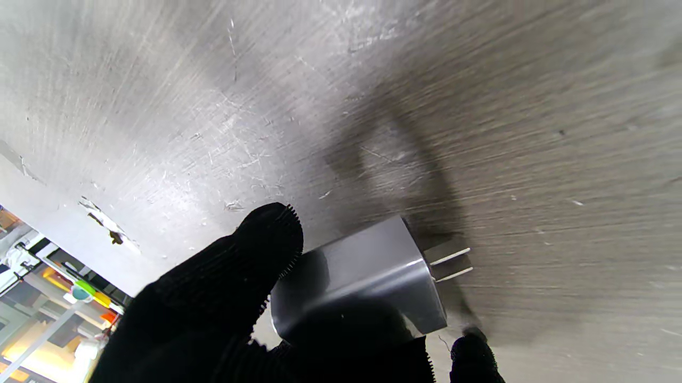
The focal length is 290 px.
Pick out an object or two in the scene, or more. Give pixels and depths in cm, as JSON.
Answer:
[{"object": "table", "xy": [479, 107], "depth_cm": 7.0}]

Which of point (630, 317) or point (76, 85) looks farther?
point (76, 85)

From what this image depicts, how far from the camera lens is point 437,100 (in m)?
0.073

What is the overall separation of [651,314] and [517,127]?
0.081 m

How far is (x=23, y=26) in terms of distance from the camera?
0.429 feet

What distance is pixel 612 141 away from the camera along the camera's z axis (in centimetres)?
6.3

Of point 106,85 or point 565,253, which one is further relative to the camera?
point 106,85

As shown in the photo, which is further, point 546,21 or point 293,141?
point 293,141

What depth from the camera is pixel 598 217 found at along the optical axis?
0.076m

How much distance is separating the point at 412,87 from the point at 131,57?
0.363ft

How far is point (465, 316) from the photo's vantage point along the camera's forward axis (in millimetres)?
140

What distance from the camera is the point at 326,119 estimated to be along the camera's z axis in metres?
0.093

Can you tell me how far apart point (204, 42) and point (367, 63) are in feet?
0.181

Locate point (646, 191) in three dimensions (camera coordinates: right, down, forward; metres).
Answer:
(0.073, -0.003, 0.066)

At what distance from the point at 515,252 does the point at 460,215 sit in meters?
0.023

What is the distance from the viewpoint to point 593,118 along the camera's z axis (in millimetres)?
61

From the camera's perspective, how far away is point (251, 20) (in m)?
0.080

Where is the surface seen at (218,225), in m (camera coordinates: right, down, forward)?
(-0.075, 0.014, 0.191)
